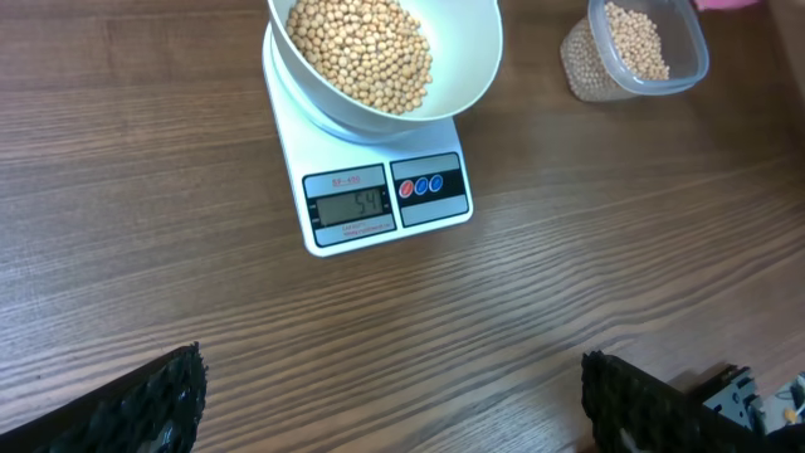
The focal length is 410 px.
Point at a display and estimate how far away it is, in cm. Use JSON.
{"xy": [359, 205], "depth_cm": 31.9}
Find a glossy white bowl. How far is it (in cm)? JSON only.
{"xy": [462, 25], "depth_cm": 32.1}
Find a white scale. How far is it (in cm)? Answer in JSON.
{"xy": [381, 184], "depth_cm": 32.8}
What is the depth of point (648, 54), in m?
0.472
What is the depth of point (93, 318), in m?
0.255
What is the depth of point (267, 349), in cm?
29.2
